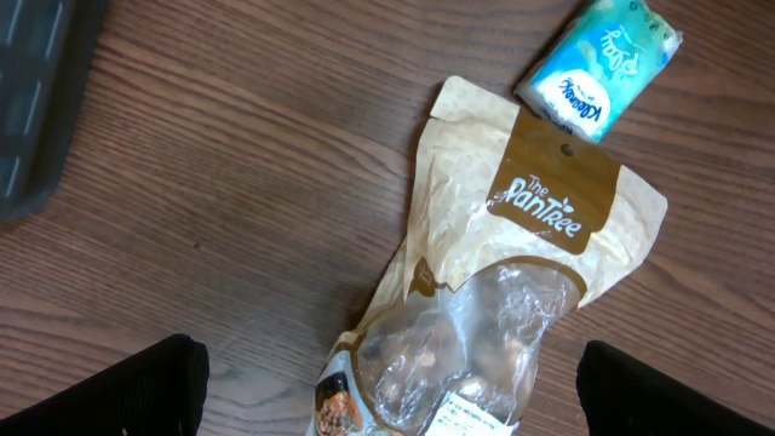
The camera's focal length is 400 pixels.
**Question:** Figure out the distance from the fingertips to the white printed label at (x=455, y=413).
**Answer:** The fingertips are 14.5 cm from the white printed label at (x=455, y=413).

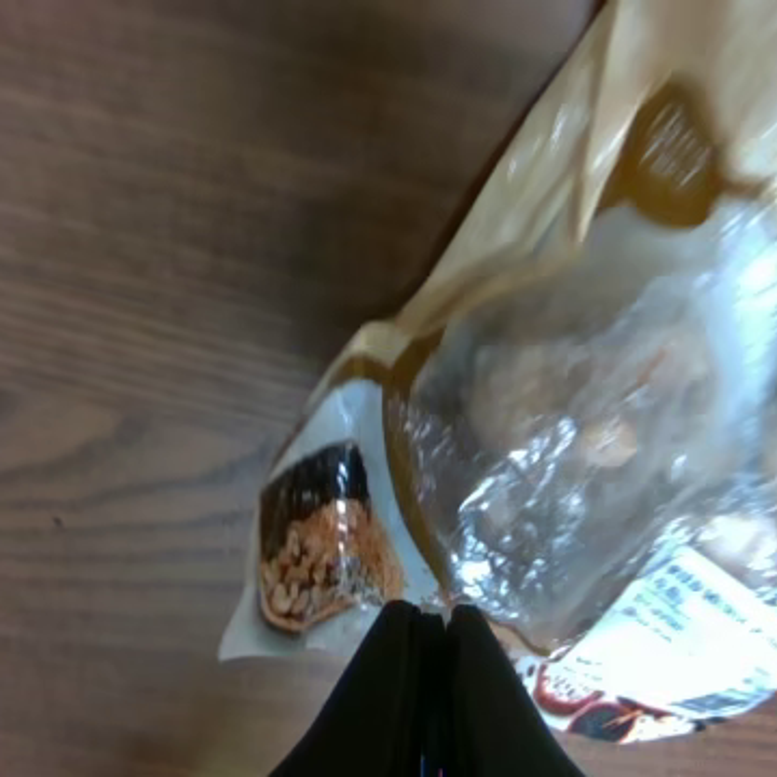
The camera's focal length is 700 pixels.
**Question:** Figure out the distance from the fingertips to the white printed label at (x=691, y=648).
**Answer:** The fingertips are 7.8 cm from the white printed label at (x=691, y=648).

